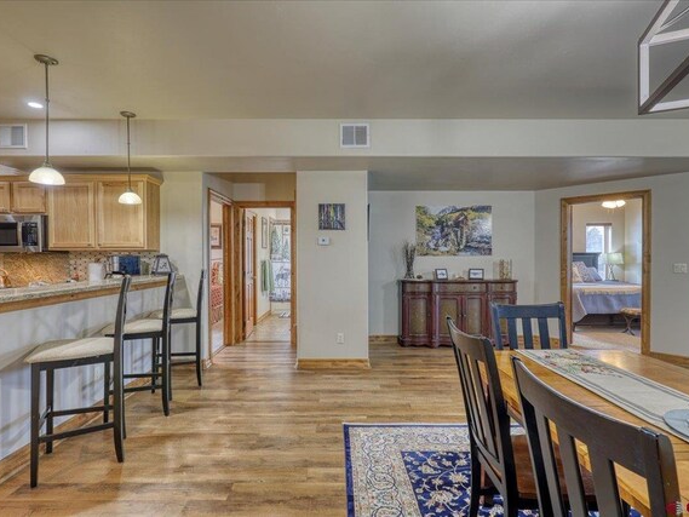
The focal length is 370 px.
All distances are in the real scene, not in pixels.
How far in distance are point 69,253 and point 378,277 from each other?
3.98m

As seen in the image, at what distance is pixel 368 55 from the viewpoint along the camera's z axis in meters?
2.51

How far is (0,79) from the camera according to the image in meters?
2.90

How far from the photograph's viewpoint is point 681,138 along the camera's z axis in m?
3.55

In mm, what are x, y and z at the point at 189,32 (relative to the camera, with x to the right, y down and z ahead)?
(-952, -1395, 2287)

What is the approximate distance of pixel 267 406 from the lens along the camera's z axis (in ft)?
10.5

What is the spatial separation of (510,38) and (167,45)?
7.23 ft

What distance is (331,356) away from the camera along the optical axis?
425 cm

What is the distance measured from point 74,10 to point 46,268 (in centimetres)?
343

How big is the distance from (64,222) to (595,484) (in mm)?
4981

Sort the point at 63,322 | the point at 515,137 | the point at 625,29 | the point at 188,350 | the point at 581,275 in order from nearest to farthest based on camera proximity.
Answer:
the point at 625,29 < the point at 63,322 < the point at 515,137 < the point at 188,350 < the point at 581,275

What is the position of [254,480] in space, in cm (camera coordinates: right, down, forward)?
(-52, 130, 216)

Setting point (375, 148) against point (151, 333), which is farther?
point (375, 148)

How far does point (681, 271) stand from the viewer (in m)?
4.27

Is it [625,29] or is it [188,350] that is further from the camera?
[188,350]

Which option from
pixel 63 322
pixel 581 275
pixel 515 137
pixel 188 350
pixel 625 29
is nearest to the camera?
pixel 625 29

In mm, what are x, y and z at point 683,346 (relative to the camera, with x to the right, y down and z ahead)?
(4045, 1053, 4276)

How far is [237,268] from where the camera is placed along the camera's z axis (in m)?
5.45

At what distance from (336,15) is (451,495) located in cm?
277

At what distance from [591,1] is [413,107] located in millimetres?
1554

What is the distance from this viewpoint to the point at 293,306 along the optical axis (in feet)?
17.3

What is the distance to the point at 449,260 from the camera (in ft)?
18.4
